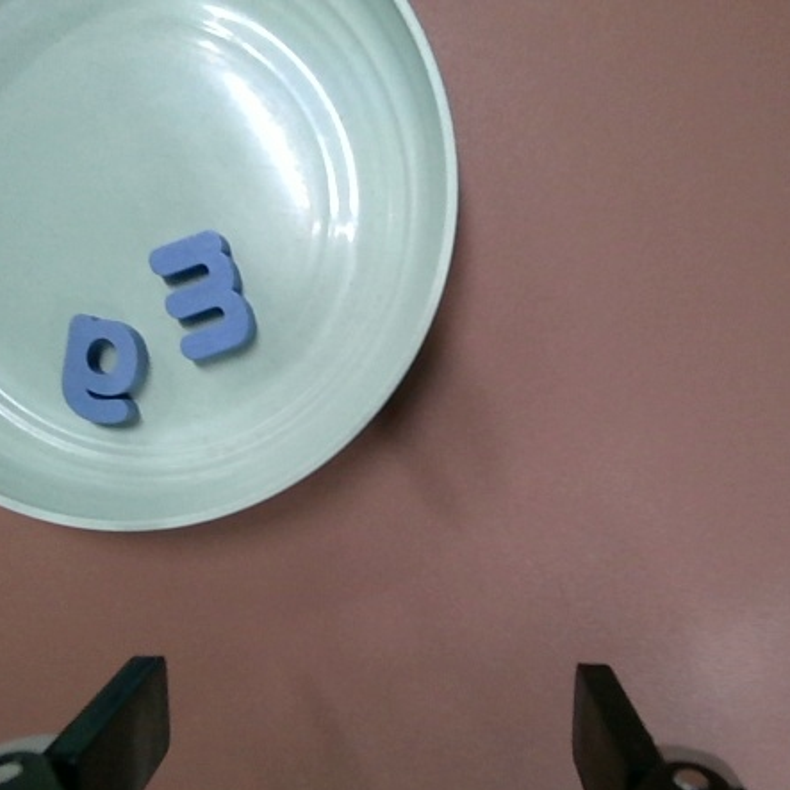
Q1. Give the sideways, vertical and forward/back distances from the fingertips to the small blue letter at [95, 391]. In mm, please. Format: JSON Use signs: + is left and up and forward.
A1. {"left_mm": 92, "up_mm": 71, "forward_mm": 62}

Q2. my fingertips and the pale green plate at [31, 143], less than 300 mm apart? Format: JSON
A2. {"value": true}

